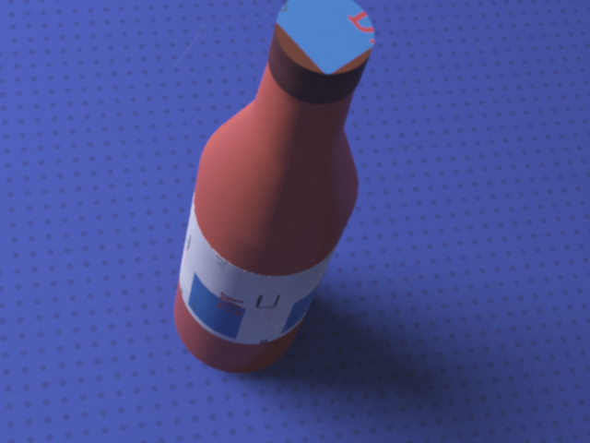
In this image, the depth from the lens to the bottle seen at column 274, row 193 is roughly 39.3 cm.
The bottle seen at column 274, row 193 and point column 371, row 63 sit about 24.8 cm from each other.
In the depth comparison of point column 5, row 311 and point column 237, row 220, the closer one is point column 237, row 220.
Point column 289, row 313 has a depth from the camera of 47.6 cm.
